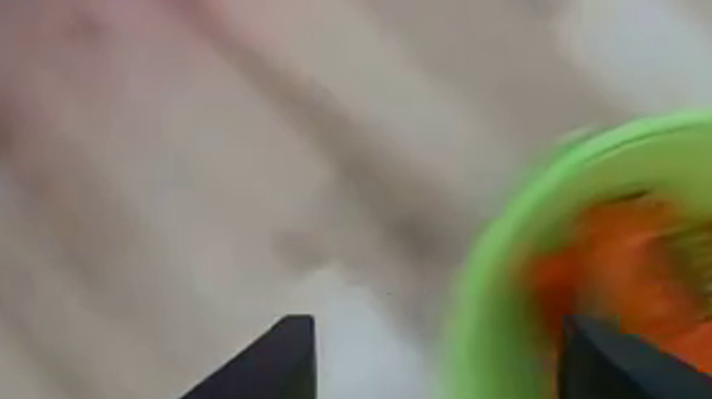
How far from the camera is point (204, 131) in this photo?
354 mm

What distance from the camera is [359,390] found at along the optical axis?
13.05 inches

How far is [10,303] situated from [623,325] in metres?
0.271

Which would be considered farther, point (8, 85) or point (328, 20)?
point (8, 85)

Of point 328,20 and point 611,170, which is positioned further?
point 328,20

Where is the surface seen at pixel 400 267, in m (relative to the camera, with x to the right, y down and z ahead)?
(0.019, 0.029, 0.332)

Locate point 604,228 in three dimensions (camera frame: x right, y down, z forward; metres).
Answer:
(0.086, 0.010, 0.269)

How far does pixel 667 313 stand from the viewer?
0.825 feet

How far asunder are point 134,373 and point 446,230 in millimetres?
153

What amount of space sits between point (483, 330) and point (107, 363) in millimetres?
196

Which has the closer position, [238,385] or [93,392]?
[238,385]

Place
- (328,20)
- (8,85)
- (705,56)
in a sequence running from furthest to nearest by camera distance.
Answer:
(8,85) → (328,20) → (705,56)

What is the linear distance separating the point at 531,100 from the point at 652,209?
83 mm

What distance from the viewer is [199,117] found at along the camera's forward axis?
0.355 metres

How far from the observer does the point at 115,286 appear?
357 mm

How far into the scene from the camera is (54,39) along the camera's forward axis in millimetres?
372

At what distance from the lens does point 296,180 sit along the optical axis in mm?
344

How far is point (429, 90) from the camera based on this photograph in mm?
335

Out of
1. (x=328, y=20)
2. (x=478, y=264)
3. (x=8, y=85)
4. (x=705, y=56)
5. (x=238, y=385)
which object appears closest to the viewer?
(x=238, y=385)

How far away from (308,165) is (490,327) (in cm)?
12.6

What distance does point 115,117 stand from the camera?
363 mm

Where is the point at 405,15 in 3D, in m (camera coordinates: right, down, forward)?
(0.022, -0.079, 0.340)

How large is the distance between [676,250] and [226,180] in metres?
0.190
